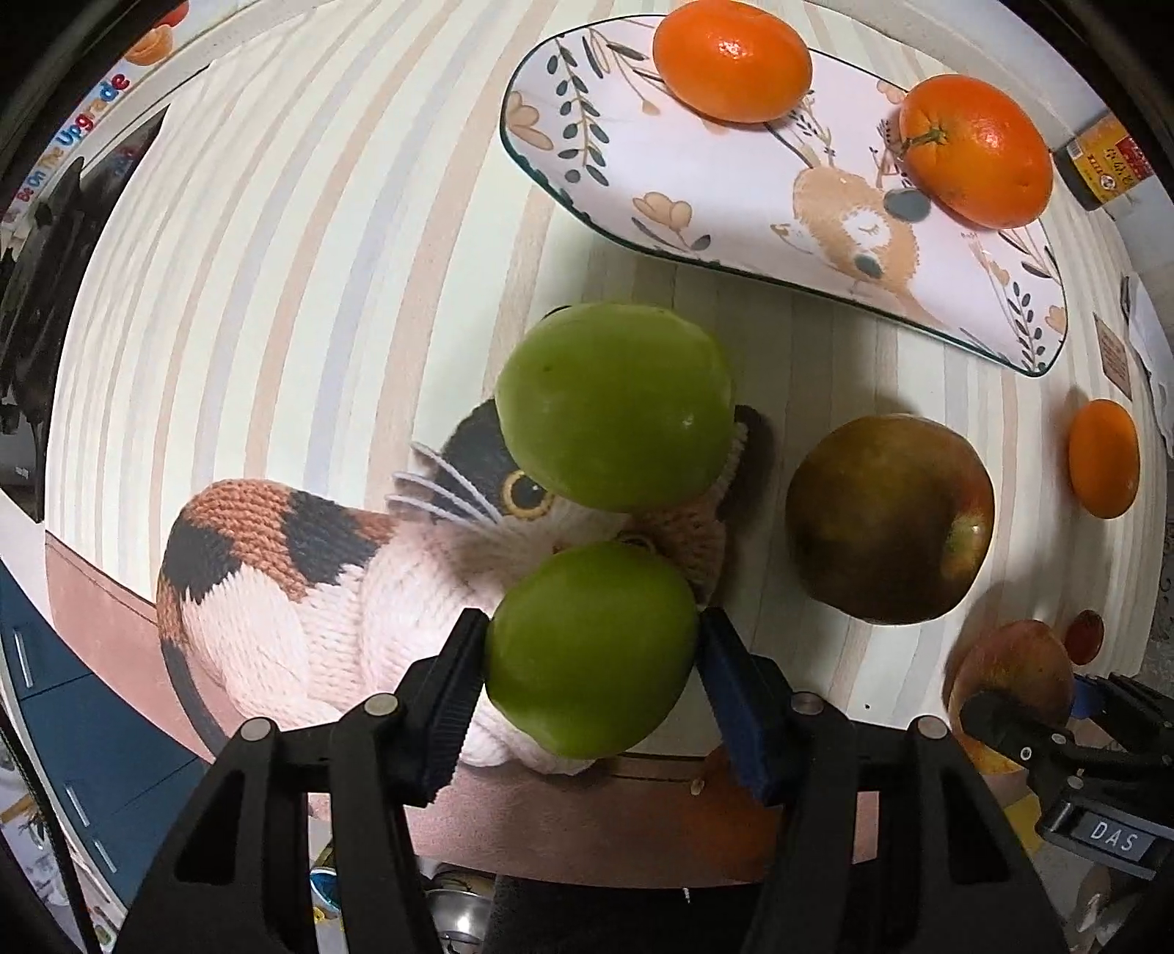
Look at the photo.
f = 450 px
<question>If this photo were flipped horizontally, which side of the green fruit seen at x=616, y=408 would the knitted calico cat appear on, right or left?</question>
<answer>Right.</answer>
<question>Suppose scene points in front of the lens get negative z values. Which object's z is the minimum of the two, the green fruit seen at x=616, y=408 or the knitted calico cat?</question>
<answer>The knitted calico cat.</answer>
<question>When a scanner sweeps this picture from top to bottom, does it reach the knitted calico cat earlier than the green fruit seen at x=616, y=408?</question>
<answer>No.</answer>
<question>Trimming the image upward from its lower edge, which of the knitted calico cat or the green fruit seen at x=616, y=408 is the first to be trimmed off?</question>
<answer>The knitted calico cat.</answer>
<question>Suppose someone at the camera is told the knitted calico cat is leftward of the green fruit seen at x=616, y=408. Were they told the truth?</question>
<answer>Yes.</answer>
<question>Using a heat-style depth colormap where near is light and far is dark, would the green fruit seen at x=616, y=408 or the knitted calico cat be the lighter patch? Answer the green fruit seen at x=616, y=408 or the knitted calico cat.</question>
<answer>The green fruit.</answer>
